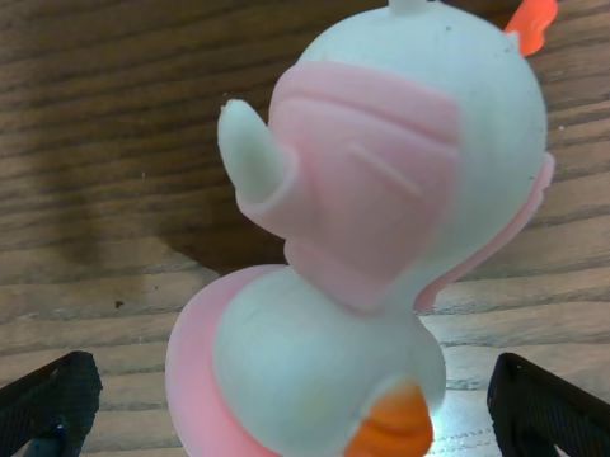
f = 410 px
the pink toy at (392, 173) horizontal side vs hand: right
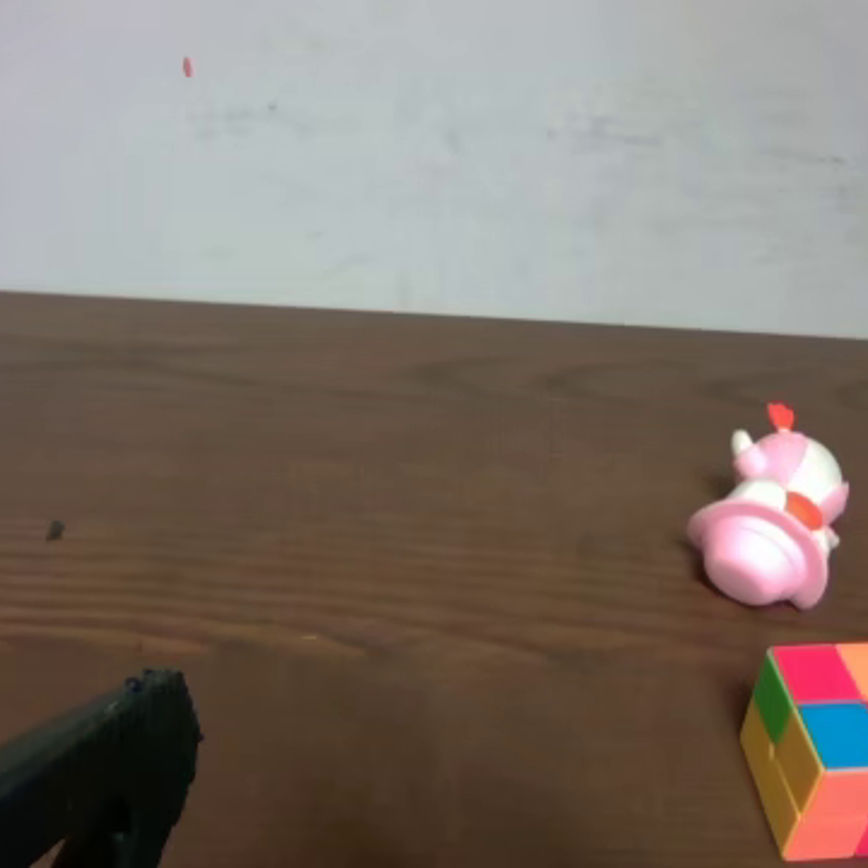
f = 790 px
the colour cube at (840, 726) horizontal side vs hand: right
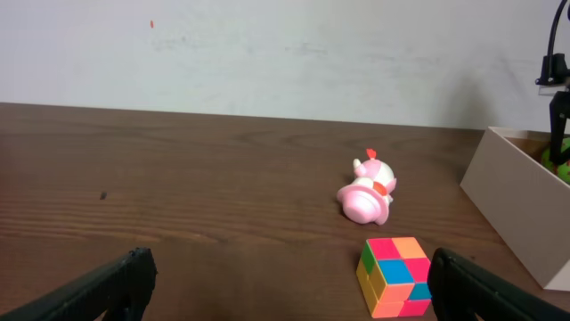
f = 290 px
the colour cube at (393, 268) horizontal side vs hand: right
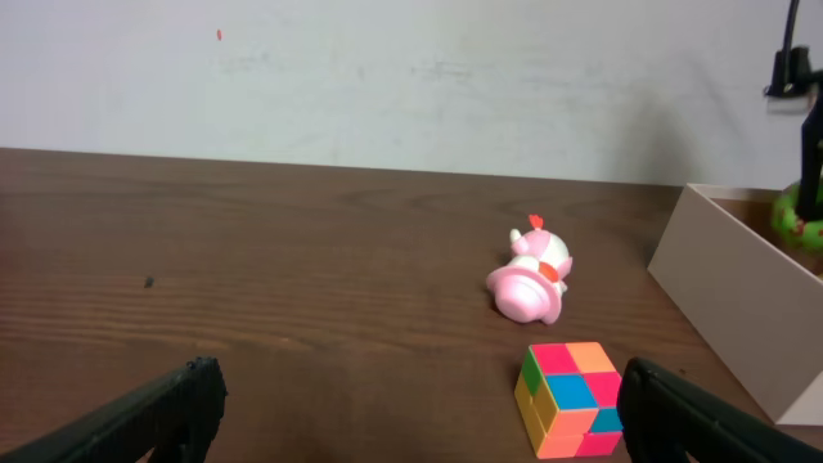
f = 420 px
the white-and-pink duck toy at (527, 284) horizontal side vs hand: right
